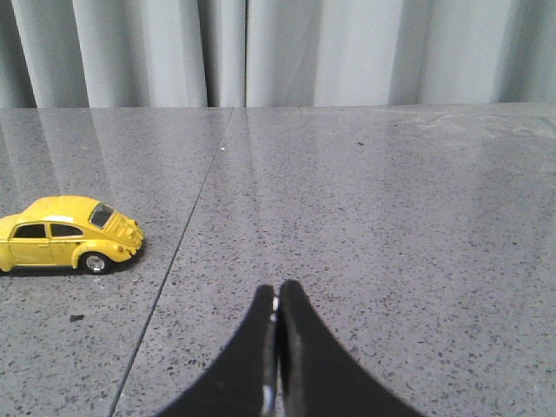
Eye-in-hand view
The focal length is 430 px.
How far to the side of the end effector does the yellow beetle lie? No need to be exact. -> 134 millimeters left.
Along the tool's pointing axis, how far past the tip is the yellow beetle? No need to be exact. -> Estimated 143 millimeters.
